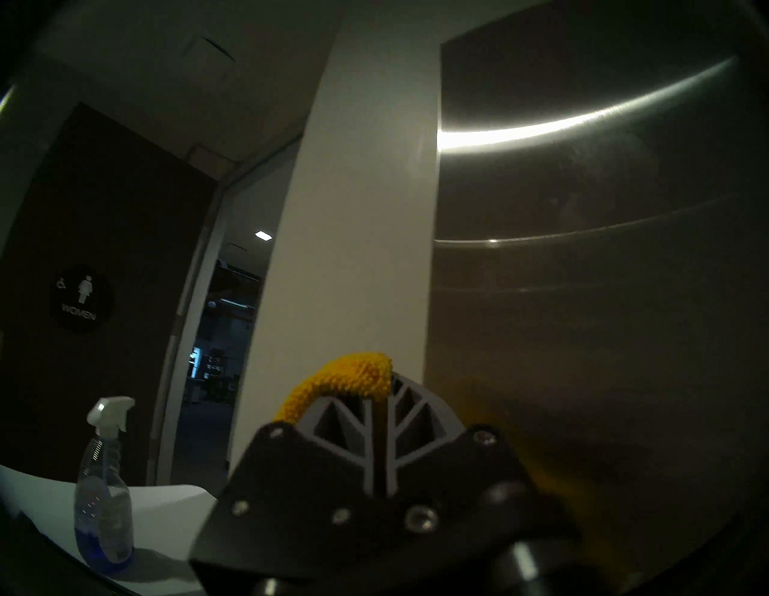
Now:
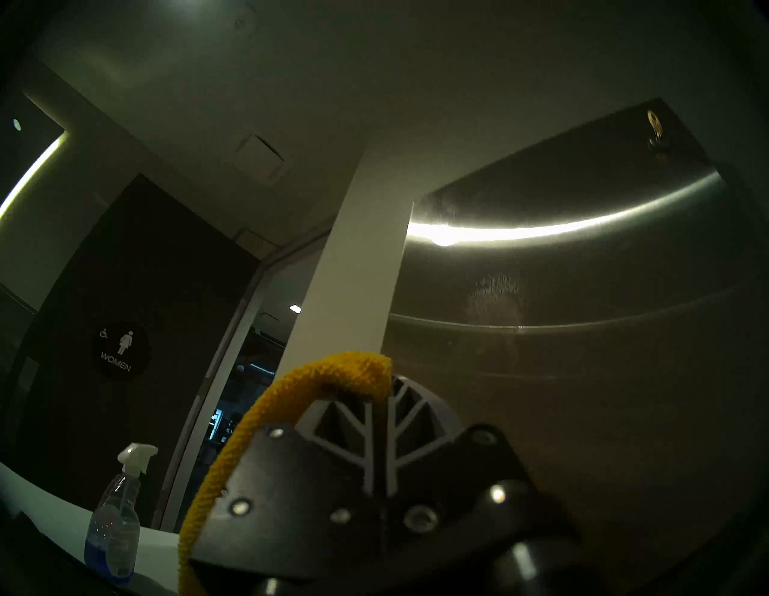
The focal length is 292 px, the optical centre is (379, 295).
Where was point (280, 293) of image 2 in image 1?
[244, 218]
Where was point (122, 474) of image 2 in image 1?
[97, 437]
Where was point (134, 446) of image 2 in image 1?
[105, 402]
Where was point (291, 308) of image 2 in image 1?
[258, 235]
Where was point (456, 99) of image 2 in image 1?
out of view
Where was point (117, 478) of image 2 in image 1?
[93, 444]
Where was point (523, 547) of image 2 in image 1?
on the gripper
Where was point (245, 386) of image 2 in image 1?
[219, 323]
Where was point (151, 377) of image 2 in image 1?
[119, 323]
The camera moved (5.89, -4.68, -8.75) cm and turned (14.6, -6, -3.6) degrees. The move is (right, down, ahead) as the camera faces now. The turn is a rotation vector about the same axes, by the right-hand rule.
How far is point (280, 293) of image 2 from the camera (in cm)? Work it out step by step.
In image 1: (244, 218)
Lens distortion: small
With the camera's turn undone = (244, 218) rotated by (-14.6, 6, 3.6) degrees = (286, 289)
Disparity in x = 286 - 280 = 6 px, too small to triangulate
Depth ~ 310.4 cm
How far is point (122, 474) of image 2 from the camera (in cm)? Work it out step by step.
In image 1: (97, 437)
Lens distortion: too large to triangulate
Depth ~ 38.8 cm
